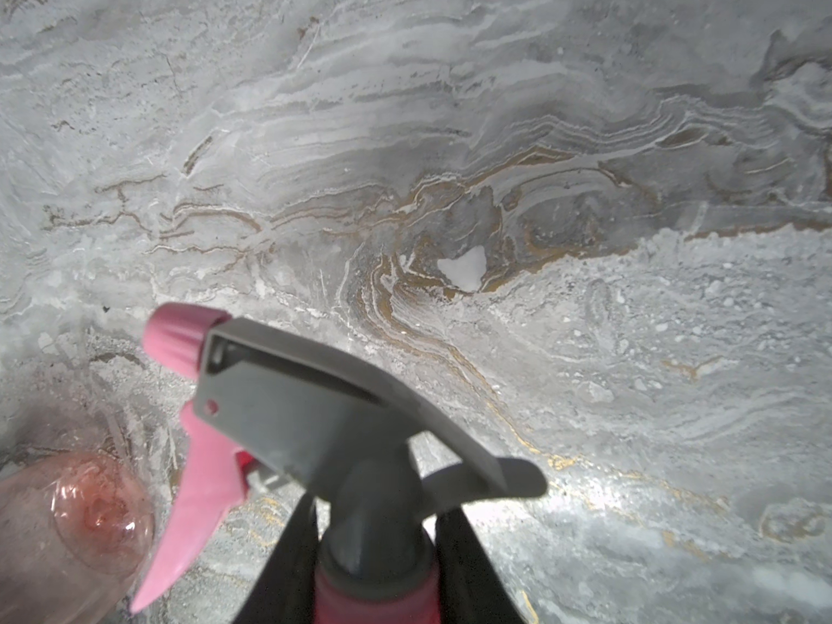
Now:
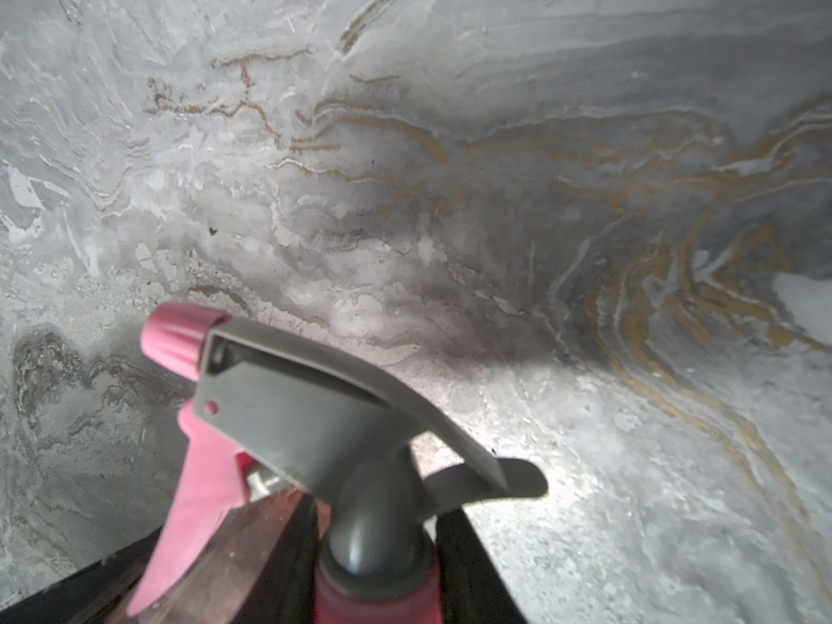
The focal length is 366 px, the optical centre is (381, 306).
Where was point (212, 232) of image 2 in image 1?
[106, 309]
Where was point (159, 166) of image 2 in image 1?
[56, 268]
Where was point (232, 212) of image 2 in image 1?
[121, 291]
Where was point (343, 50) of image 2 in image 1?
[186, 173]
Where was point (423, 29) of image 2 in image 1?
[232, 157]
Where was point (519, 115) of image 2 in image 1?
[295, 197]
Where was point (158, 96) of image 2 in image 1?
[53, 217]
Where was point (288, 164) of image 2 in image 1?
[159, 249]
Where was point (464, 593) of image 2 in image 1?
on the gripper
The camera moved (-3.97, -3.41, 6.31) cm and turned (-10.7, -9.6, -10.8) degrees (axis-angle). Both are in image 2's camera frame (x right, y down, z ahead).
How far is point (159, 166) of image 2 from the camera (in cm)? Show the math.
Same point in image 1: (56, 268)
Lens distortion: small, but non-square pixels can throw off triangulation
Depth ≈ 16.9 cm
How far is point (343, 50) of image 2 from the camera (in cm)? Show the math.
Same point in image 1: (186, 173)
Lens distortion: small, but non-square pixels can throw off triangulation
Depth ≈ 12.3 cm
